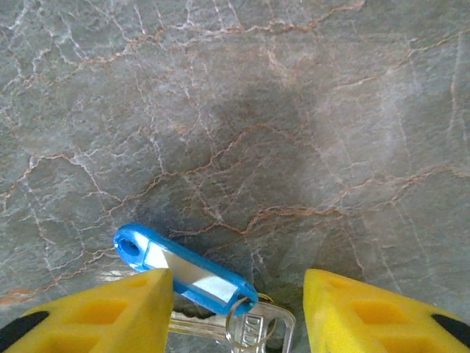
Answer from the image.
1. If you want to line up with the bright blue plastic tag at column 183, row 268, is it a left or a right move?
left
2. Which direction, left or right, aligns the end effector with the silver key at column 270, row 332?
right
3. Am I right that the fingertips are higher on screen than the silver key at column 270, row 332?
yes
